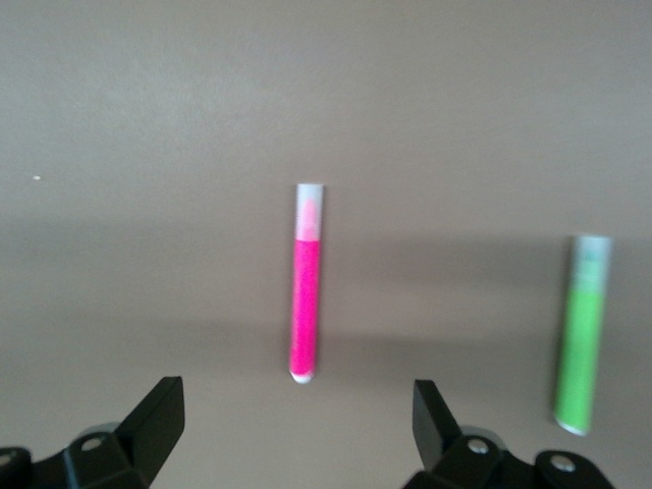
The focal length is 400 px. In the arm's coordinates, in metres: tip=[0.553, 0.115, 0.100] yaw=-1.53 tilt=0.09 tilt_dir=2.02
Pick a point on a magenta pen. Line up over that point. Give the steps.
Magenta pen: pixel (307, 295)
Where the gripper would land: (323, 311)
Error right in the image: about -0.010 m
Error up in the image: about 0.012 m
Image right, in the arm's axes = (cos(yaw), sin(yaw)) = (cos(-1.53), sin(-1.53)) = (0.041, -0.999)
Image up, in the arm's axes = (-sin(yaw), cos(yaw)) = (0.999, 0.041)
Move = error right * image right + error up * image up = -0.010 * (0.041, -0.999) + 0.012 * (0.999, 0.041) = (0.012, 0.010) m
Target = tip + move = (0.553, 0.115) + (0.012, 0.010) = (0.565, 0.125) m
Length of the move = sqrt(0.012^2 + 0.010^2) = 0.016 m
Lined up to begin with (within 0.02 m)? 0.016 < 0.02, so yes
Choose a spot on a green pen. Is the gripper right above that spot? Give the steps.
Green pen: pixel (583, 337)
Where the gripper would land: (323, 311)
Error right in the image: about 0.167 m
Error up in the image: about -0.015 m
Image right, in the arm's axes = (cos(yaw), sin(yaw)) = (cos(-1.53), sin(-1.53)) = (0.041, -0.999)
Image up, in the arm's axes = (-sin(yaw), cos(yaw)) = (0.999, 0.041)
Move = error right * image right + error up * image up = 0.167 * (0.041, -0.999) + (-0.015) * (0.999, 0.041) = (-0.008, -0.167) m
Target = tip + move = (0.553, 0.115) + (-0.008, -0.167) = (0.545, -0.052) m
Length of the move = sqrt((-0.008)^2 + (-0.167)^2) = 0.167 m
Lined up (within 0.02 m)? 0.167 >= 0.02, so no
